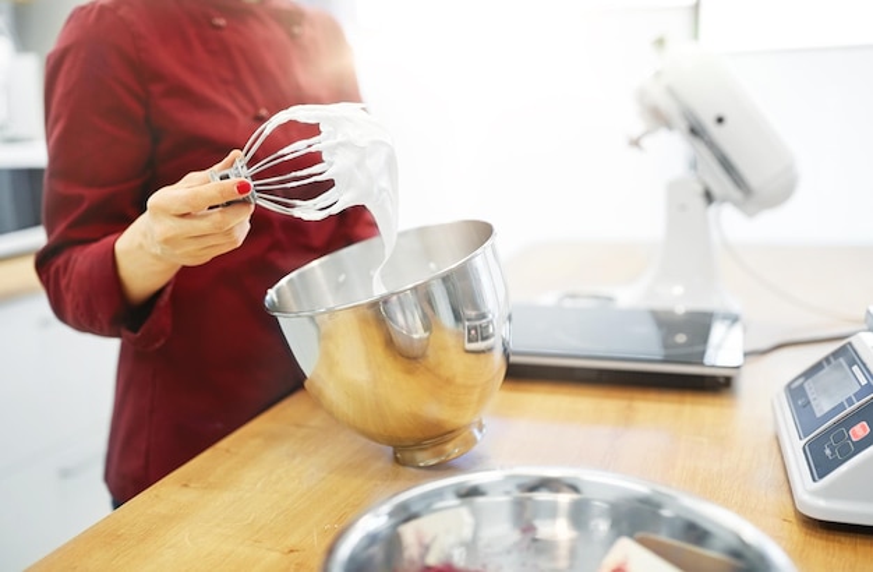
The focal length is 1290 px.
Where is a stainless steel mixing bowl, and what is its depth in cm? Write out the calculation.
Pixel: (402, 338)
Endpoints: (335, 254), (480, 435)
Span in pixels = √((480 - 335)² + (435 - 254)²) = 232 px
Physical span ≈ 20.5 cm
Distance = focal length · physical span / span in pixels = 1290 · 20.5 / 232 = 114.0 cm
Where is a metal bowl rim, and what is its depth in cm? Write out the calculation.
Pixel: (384, 295)
Endpoints: (267, 309), (495, 233)
Span in pixels = √((495 - 267)² + (309 - 233)²) = 240 px
Physical span ≈ 21.5 cm
Distance = focal length · physical span / span in pixels = 1290 · 21.5 / 240 = 115.6 cm
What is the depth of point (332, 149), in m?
1.113
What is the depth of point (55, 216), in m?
1.316
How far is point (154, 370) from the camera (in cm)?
140.8
